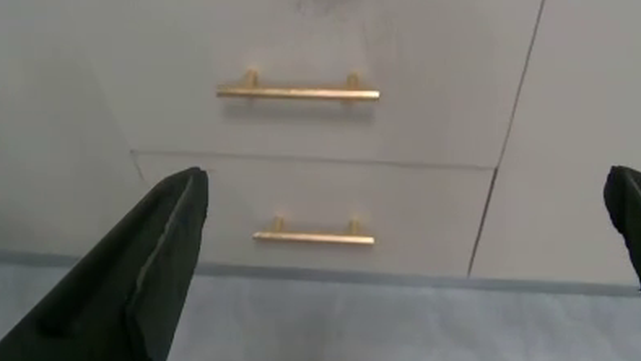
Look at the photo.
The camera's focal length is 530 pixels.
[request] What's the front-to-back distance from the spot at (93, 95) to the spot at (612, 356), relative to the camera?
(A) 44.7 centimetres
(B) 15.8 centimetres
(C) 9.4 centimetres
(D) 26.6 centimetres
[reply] C
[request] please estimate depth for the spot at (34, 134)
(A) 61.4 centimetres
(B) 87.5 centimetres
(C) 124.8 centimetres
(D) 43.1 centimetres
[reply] A
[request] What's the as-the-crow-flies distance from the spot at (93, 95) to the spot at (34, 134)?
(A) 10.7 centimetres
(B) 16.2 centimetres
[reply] A
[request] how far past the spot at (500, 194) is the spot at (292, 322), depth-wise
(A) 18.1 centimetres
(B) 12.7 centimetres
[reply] B
